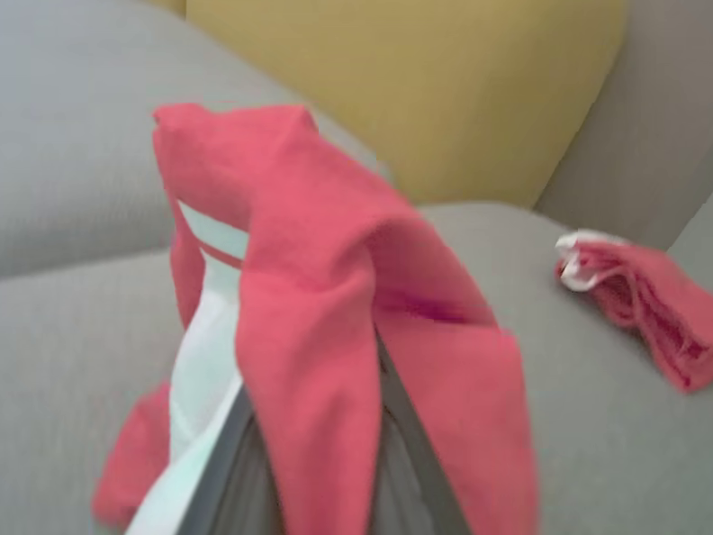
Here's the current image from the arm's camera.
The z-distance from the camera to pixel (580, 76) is 675 millimetres.
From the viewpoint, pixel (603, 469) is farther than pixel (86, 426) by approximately 65 millimetres.
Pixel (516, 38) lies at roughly 578 millimetres from the camera.
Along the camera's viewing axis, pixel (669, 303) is 348 millimetres out.
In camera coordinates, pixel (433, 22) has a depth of 633 millimetres.
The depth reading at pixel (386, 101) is 714 millimetres.
